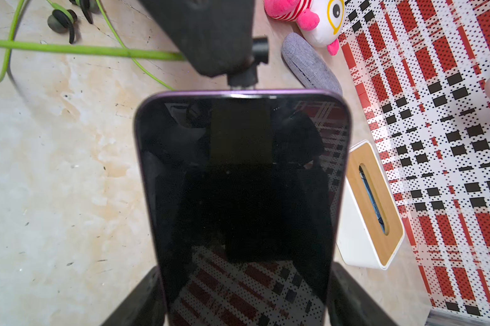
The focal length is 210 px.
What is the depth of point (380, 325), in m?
0.062
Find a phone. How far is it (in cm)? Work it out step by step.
Position in the image: (246, 202)
Endpoints: (150, 221), (337, 221)
Span in pixels = 337 - 150 = 187 px
Physical span ≈ 7.2 cm
Distance from the camera = focal length × physical span / span in pixels = 210 × 7.2 / 187 = 8.1 cm
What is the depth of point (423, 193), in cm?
52.6
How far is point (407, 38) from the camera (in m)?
0.499
